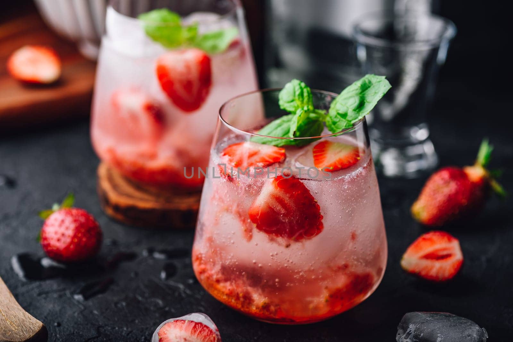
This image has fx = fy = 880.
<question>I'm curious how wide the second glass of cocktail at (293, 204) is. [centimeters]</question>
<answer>10.0 cm</answer>
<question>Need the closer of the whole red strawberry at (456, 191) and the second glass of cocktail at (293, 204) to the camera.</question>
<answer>the second glass of cocktail</answer>
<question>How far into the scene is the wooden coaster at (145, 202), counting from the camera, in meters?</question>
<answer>0.470 m</answer>
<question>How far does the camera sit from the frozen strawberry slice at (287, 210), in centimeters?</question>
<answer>35.9 cm</answer>
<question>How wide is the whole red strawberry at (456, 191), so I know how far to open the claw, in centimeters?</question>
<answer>3.0 cm</answer>
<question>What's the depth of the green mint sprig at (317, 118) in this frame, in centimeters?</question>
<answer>38.1 cm</answer>
